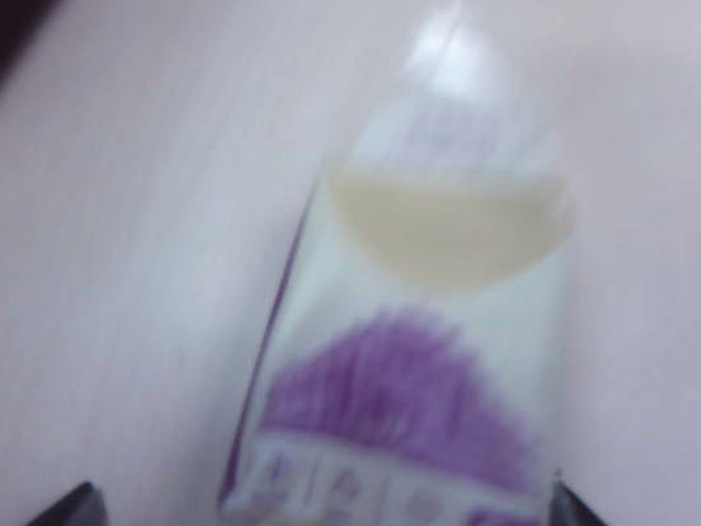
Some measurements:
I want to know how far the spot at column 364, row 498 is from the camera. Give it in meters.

about 0.091 m

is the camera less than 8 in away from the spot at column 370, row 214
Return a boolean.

true

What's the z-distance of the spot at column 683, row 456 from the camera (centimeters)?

about 11.4 cm

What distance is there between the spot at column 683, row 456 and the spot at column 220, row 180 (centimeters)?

about 12.2 cm

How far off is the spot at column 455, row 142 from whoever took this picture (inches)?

about 4.9 in

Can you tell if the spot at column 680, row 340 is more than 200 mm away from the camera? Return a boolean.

false

